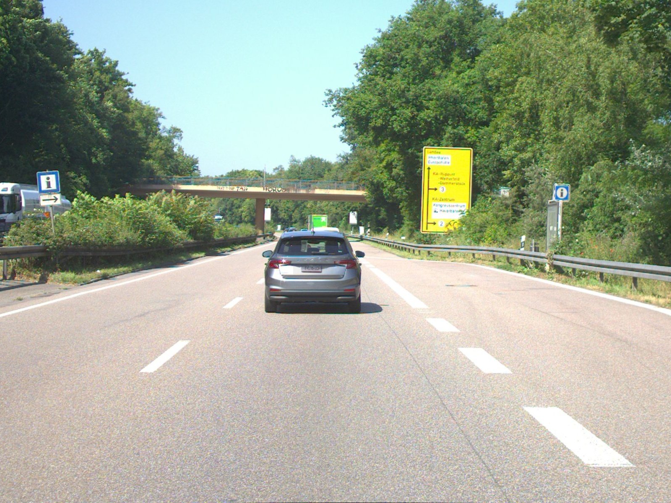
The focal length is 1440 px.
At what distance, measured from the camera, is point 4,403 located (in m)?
12.4

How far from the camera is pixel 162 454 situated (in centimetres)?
963

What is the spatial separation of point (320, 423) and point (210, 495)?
9.88ft

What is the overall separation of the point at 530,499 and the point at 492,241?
6380cm

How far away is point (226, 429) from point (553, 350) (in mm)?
7979

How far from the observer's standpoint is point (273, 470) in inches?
354

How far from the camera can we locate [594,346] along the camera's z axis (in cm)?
1850

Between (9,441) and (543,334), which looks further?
(543,334)

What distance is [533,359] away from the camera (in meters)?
16.7

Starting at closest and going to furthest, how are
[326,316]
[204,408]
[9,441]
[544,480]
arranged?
[544,480] < [9,441] < [204,408] < [326,316]

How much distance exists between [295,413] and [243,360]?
4507 mm

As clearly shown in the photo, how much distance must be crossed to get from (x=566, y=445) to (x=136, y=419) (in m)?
3.41

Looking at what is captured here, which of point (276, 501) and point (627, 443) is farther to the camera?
point (627, 443)

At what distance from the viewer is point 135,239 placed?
48898mm

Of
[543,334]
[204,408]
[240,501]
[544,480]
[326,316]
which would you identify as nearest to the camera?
[240,501]

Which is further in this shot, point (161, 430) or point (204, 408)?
point (204, 408)

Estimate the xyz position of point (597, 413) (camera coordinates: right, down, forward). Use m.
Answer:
(2.19, 1.35, 12.00)

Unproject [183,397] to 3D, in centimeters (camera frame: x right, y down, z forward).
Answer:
(-136, 129, 1287)

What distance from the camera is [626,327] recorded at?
22.3m

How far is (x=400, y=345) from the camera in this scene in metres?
18.6

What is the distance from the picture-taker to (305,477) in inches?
349

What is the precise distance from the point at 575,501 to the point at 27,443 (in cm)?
406

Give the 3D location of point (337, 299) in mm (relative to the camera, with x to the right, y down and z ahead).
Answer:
(40, 800, 23883)
